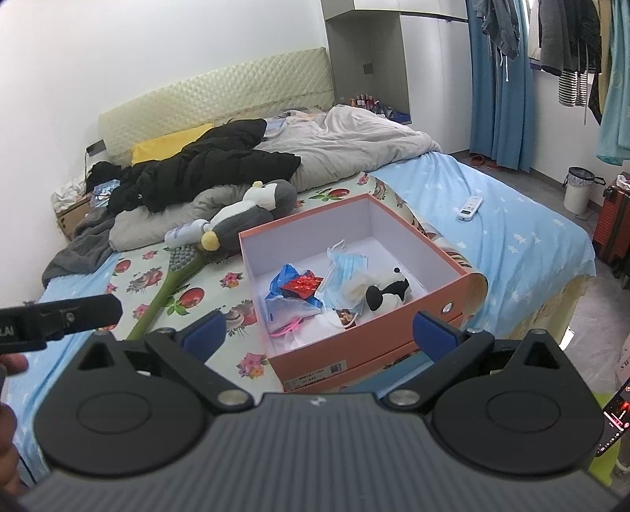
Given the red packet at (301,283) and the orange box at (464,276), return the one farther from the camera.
the red packet
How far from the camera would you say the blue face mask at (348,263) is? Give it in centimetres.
63.6cm
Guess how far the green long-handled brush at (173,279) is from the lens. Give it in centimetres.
66.8cm
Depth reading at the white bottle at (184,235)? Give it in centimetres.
72.4cm
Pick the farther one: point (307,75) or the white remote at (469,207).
point (307,75)
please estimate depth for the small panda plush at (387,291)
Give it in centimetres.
47.6cm
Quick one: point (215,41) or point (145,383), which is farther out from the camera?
point (215,41)
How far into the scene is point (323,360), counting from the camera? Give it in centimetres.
35.5cm
